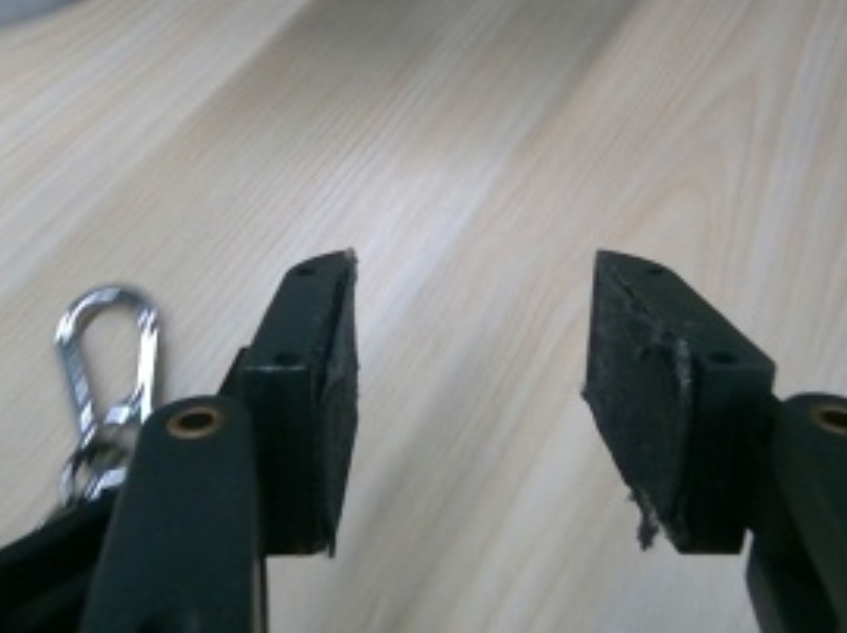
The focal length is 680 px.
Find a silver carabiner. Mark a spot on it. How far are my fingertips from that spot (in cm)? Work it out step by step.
Where the fingertips would meet: pixel (478, 302), depth ≈ 11.4 cm
Silver carabiner: pixel (108, 430), depth ≈ 14.3 cm
Forward = object depth - fingertip depth = 14.3 - 11.4 = 2.9 cm
Right of the fingertips ≈ -7.5 cm
Down from the fingertips ≈ 2.9 cm
Straight-line distance = √(forward² + right² + down²) = √(2.9² + (-7.5)² + 2.9²) = 8.5 cm
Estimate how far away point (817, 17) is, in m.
0.23
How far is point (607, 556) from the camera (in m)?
0.14
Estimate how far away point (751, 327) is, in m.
0.17
